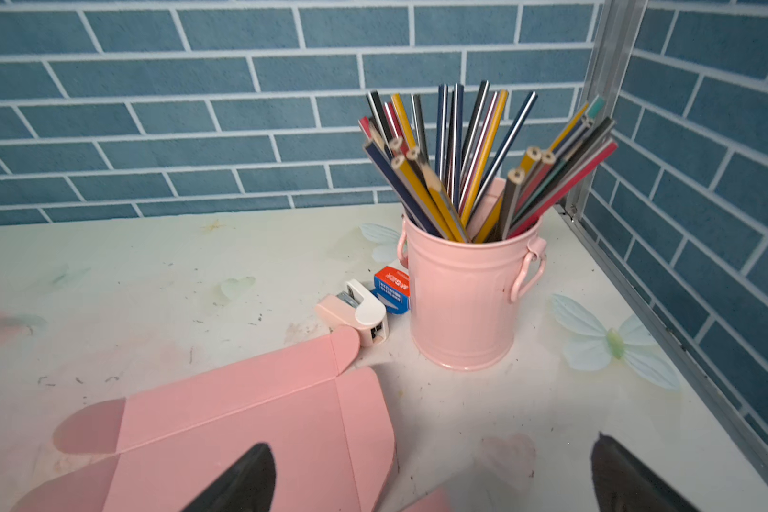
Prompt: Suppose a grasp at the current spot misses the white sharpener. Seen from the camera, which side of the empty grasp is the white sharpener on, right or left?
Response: left

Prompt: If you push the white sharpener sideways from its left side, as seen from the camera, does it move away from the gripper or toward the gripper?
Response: toward the gripper

